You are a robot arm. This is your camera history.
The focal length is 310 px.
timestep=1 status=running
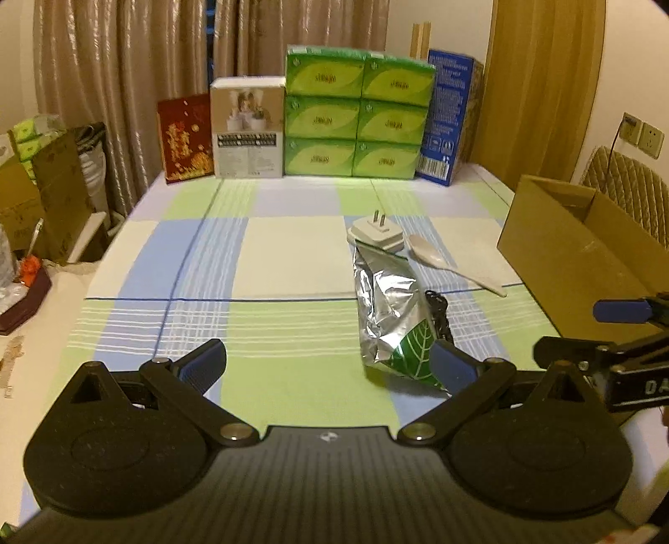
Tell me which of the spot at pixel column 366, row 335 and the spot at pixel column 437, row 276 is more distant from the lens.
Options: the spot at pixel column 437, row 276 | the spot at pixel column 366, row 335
the spot at pixel column 437, row 276

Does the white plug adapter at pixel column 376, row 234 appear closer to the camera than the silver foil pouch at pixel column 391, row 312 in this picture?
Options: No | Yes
No

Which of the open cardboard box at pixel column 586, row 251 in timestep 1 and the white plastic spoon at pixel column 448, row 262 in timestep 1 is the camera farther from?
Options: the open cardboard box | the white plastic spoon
the white plastic spoon

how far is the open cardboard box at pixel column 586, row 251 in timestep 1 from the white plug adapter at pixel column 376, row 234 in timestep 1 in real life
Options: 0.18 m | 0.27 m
0.27 m

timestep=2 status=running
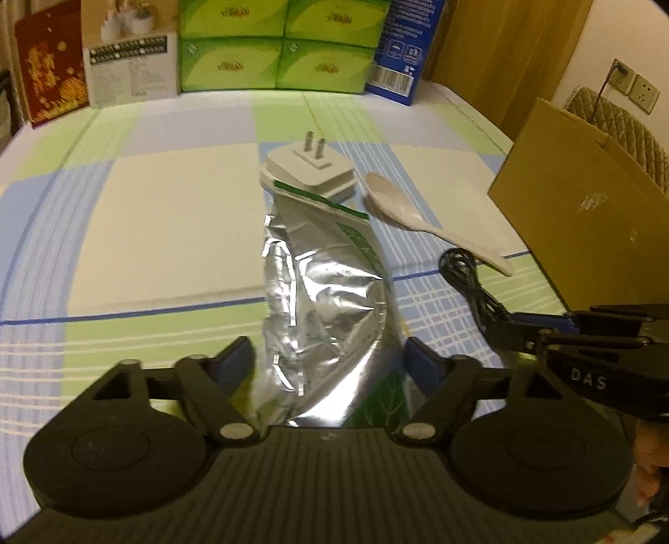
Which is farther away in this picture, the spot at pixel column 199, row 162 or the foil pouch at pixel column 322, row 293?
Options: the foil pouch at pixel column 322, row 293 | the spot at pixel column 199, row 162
the spot at pixel column 199, row 162

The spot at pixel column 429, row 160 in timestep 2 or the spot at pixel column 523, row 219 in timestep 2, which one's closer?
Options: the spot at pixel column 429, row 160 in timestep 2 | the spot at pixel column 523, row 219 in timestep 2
the spot at pixel column 523, row 219 in timestep 2

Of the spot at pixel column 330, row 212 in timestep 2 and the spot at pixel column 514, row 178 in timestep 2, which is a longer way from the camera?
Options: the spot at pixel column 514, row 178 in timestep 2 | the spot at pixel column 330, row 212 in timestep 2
the spot at pixel column 514, row 178 in timestep 2

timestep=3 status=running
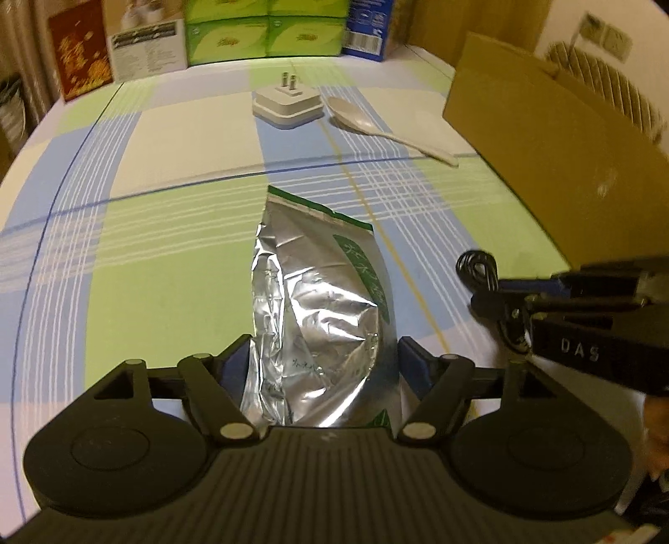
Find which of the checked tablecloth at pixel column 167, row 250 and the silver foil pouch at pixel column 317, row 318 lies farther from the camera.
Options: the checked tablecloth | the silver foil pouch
the checked tablecloth

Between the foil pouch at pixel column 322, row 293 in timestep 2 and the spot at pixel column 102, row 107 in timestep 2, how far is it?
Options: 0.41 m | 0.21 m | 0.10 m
0.41 m

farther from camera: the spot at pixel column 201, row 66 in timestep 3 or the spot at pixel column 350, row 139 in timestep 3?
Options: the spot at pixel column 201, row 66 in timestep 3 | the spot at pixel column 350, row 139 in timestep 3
the spot at pixel column 201, row 66 in timestep 3

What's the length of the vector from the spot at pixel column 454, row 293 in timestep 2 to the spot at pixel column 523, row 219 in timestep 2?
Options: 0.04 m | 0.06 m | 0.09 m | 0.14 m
0.14 m

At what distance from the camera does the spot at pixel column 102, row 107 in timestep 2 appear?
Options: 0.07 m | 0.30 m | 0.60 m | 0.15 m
0.30 m

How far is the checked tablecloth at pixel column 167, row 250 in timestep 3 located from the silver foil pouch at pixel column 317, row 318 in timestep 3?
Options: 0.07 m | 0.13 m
0.13 m

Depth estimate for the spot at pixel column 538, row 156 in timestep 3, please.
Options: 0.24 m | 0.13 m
0.24 m

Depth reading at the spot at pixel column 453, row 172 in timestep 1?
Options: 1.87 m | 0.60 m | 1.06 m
0.60 m

